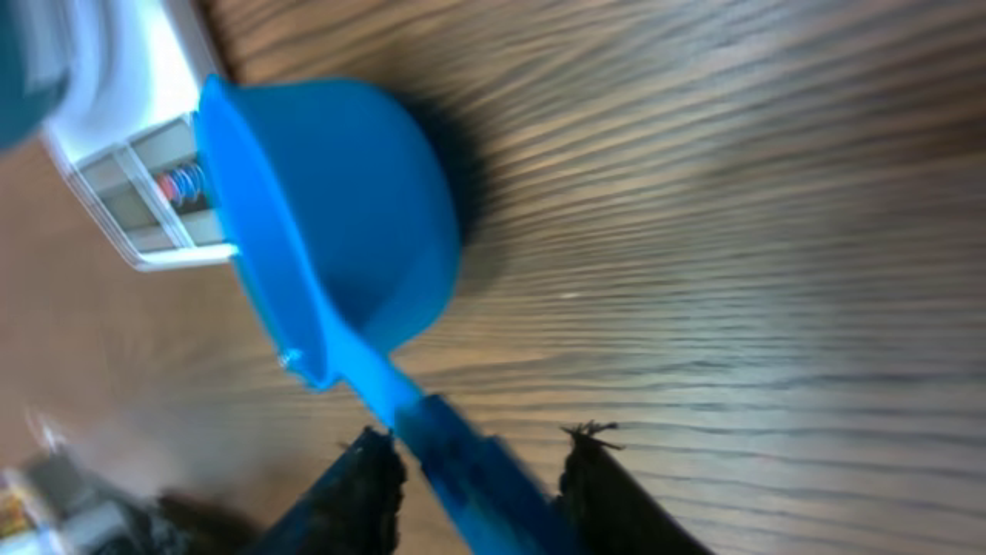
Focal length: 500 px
To line up with the blue bowl seen at <327, 187>, the gripper must shift left.
Along the gripper's own axes, the white scale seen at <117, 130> is offset from the fingertips by 16.8 cm left, 3.8 cm up and 15.7 cm forward.
The fingertips would draw even with the blue bowl seen at <327, 187> after a forward move of 4.0 cm.
Aligning the fingers with the blue bowl seen at <327, 187>, as seen in the wrist camera, takes a vertical move of 4.2 cm up.
